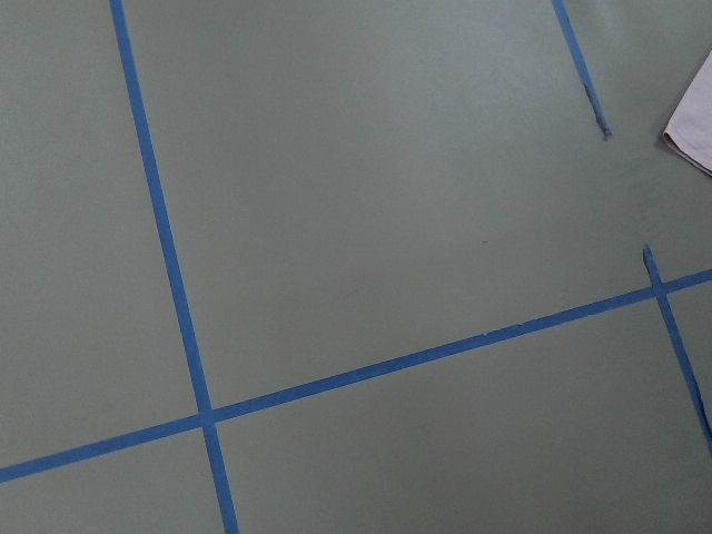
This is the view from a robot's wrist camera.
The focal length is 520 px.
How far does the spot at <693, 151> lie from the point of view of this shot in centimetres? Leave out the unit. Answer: 48.6
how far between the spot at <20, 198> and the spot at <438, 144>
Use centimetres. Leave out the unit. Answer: 34.9
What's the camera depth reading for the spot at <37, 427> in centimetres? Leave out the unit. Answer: 38.7
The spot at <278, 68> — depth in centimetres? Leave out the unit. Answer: 45.5
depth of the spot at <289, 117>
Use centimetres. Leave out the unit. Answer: 44.9
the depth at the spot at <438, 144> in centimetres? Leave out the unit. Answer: 46.0
